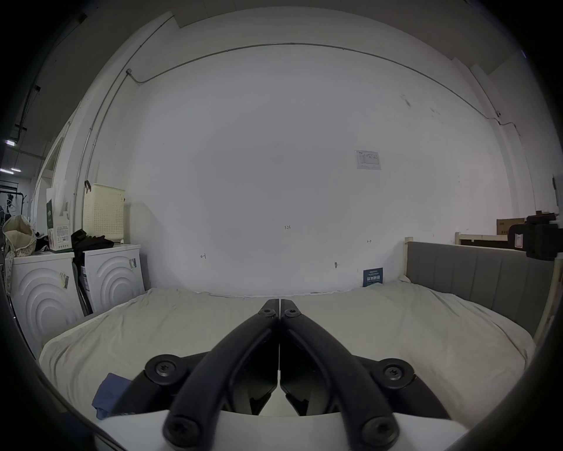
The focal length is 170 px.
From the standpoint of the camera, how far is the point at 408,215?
3.702ft

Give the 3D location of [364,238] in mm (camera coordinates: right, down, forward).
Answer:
(608, 90, 1134)

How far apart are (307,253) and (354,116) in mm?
1227

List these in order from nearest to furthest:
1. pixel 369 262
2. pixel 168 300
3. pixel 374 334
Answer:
pixel 374 334 → pixel 168 300 → pixel 369 262

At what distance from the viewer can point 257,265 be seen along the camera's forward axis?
1.141 m

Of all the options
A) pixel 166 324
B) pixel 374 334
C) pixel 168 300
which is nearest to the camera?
pixel 374 334

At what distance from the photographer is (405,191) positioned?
1.134m

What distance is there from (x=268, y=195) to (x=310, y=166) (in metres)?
0.382

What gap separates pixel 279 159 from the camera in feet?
3.793

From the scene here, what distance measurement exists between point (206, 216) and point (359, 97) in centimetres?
172.8

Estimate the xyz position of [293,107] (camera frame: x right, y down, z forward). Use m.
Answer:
(0.096, -0.983, 1.161)

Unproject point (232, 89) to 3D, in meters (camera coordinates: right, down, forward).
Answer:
(-0.463, -1.279, 1.168)

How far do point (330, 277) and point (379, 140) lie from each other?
1.205 metres

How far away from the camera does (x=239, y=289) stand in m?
1.136

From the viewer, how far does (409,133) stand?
114.3 cm

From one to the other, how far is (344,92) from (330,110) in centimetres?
31.8

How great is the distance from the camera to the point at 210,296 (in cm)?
98.1

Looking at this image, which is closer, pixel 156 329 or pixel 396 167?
pixel 156 329

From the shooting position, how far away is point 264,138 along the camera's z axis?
115.9 centimetres

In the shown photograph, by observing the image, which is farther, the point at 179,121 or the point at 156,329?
the point at 179,121

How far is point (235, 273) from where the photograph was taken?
3.746ft

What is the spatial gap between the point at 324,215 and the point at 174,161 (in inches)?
51.49

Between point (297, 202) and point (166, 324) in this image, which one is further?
point (297, 202)
